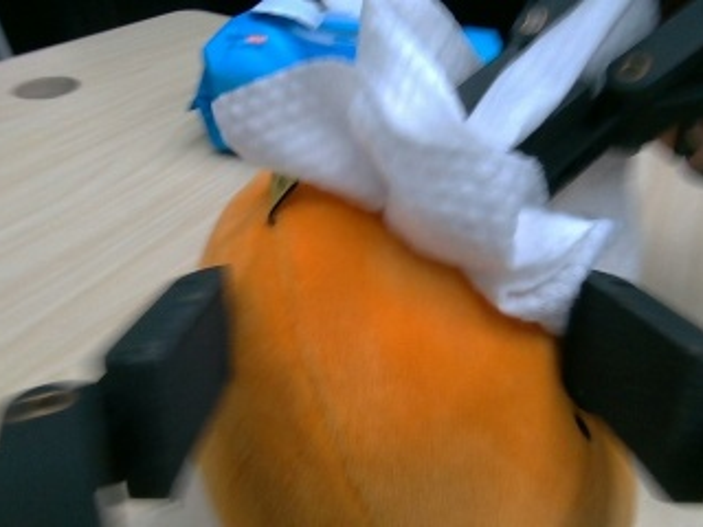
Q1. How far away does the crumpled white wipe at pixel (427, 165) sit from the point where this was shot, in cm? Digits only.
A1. 9.1

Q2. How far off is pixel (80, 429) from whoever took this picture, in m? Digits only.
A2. 0.054

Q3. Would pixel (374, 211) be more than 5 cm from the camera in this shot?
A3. yep

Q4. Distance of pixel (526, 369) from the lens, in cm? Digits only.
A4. 9.0

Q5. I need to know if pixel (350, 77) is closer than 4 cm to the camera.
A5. nope

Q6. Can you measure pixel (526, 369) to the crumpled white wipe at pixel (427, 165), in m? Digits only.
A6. 0.043

